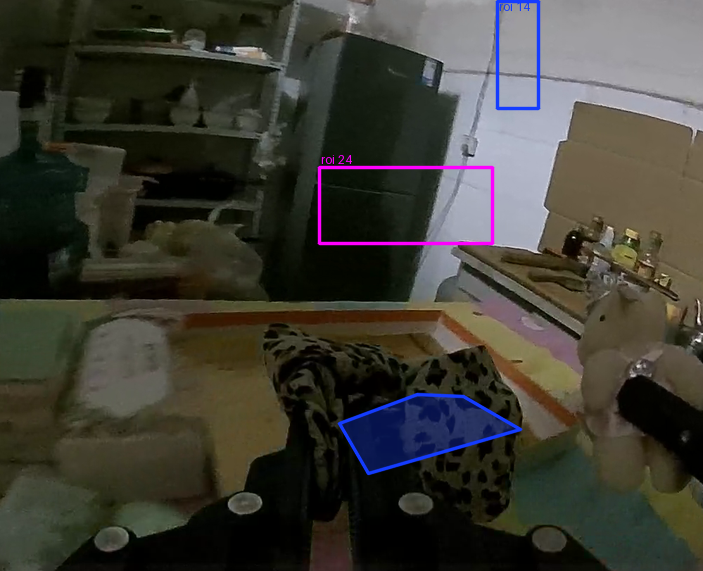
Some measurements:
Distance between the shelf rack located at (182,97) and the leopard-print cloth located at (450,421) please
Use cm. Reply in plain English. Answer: 203.3 centimetres
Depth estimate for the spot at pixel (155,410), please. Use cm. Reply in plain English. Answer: Somewhere near 21.6 centimetres.
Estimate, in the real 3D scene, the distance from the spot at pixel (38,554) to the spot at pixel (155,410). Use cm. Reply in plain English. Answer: Around 10.7 centimetres, point to point.
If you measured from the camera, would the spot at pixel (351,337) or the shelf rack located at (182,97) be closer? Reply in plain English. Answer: The spot at pixel (351,337) is nearer the lens.
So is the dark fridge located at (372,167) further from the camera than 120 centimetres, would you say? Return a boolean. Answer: true
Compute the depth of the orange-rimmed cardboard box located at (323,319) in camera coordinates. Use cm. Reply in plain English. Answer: Roughly 45.0 centimetres.
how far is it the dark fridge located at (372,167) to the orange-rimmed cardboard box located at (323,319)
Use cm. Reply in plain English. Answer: Somewhere around 169.7 centimetres.
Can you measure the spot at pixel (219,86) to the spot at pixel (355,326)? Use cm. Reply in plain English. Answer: I'd say 190.2 centimetres.
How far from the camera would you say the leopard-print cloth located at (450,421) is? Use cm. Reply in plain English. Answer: Estimated at 12.3 centimetres.
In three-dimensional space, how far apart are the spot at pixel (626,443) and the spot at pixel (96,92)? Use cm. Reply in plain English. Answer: Roughly 222.3 centimetres in a straight line.
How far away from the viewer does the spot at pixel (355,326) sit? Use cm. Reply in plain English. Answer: Roughly 46.6 centimetres from the viewpoint.
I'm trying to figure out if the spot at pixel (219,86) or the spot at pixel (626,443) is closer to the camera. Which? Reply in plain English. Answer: I'd say the spot at pixel (626,443).
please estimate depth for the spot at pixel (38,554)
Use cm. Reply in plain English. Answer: Close to 13.1 centimetres.
